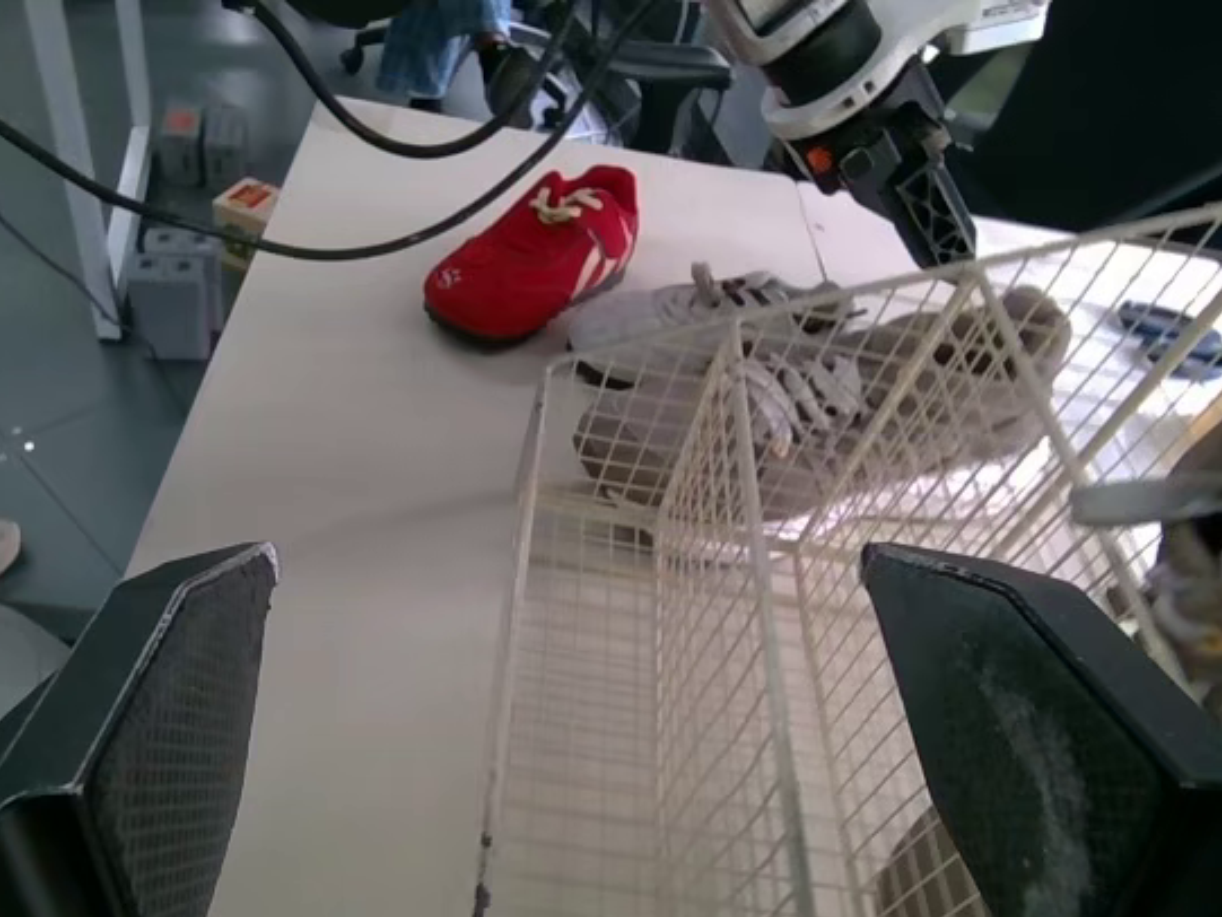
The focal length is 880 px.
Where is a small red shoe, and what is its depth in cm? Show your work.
Pixel: (559, 249)
Endpoints: (504, 212), (577, 301)
Size in the image = sqrt((577 - 504)^2 + (301 - 212)^2) = 115 px
Physical size ≈ 7.0 cm
Depth = focal length * physical size / size in the image = 880 * 7.0 / 115 = 53.6 cm
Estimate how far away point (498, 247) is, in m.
0.512
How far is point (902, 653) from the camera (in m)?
0.093
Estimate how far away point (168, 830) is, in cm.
7.0
